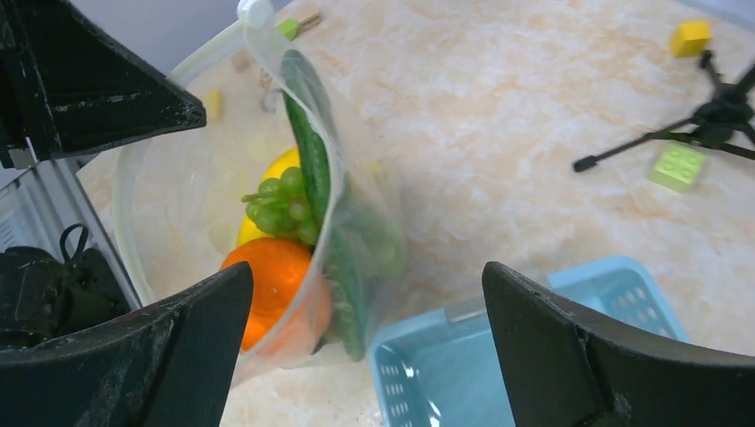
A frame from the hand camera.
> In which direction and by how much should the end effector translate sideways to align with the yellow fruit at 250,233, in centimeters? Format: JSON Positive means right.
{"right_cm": -9.3}
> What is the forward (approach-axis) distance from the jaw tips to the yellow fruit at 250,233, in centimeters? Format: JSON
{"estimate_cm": 9.9}
